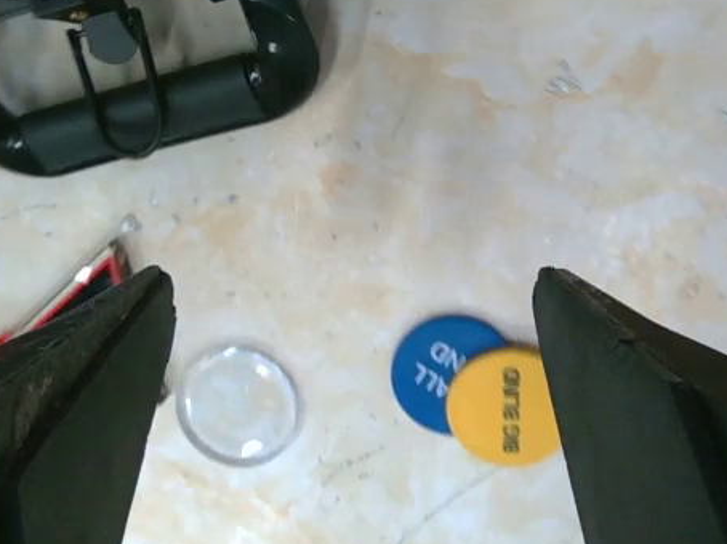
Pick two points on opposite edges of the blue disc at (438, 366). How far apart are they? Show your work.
True span ≈ 4.6 cm
Edges: (408, 415), (470, 317)
Span in the image = √((470 - 408)² + (415 - 317)²) = 116 px
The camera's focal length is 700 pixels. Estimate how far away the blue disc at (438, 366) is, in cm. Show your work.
Depth = focal length · true span / span in the image = 700 · 4.6 / 116 = 27.8 cm
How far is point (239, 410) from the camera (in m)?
0.279
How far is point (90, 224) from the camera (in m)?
0.275
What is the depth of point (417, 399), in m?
0.267
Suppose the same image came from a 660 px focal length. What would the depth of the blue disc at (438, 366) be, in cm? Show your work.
Depth = focal length · true span / span in the image = 660 · 4.6 / 116 = 26.2 cm
